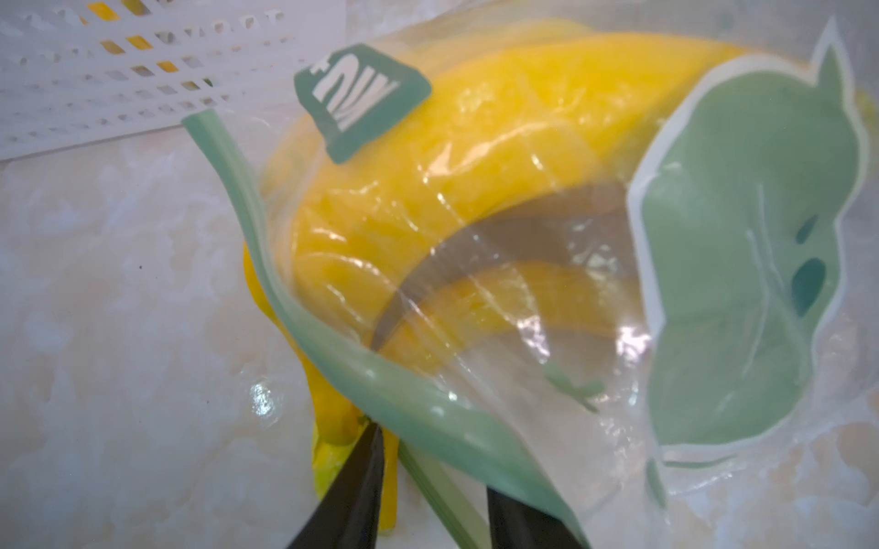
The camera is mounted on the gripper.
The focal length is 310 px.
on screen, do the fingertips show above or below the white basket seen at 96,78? The fingertips appear below the white basket seen at 96,78 in the 2D image.
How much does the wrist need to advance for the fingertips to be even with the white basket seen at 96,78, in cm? I'd say 9.8 centimeters.
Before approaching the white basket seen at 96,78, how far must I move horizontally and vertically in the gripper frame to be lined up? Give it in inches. Go 6.1 inches left and 3.8 inches up.
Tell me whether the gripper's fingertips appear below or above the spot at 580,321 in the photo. The gripper's fingertips appear below the spot at 580,321 in the photo.
